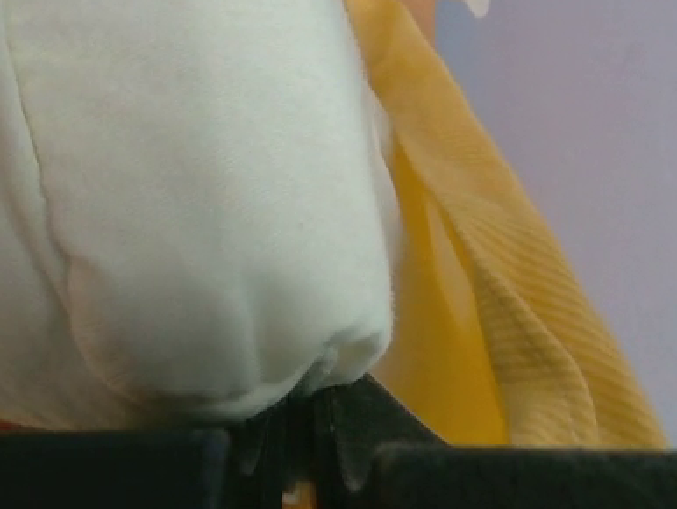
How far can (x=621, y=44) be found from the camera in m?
0.760

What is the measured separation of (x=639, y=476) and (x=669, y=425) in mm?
782

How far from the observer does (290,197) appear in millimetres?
89

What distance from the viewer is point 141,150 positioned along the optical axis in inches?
3.24

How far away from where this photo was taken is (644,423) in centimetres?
12.8

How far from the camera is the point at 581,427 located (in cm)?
12.1

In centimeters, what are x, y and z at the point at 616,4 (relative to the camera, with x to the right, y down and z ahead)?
(30.8, -27.7, 76.4)

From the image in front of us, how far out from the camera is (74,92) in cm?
8.2

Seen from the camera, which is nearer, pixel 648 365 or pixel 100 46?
pixel 100 46

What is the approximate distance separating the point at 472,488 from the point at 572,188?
2.586ft

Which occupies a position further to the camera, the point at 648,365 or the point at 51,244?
the point at 648,365

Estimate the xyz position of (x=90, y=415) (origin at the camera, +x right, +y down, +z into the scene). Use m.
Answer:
(-0.032, 0.021, 0.088)

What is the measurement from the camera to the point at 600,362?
5.21 inches

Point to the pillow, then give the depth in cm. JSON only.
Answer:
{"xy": [120, 111], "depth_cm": 8.2}

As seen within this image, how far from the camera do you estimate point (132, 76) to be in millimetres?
83
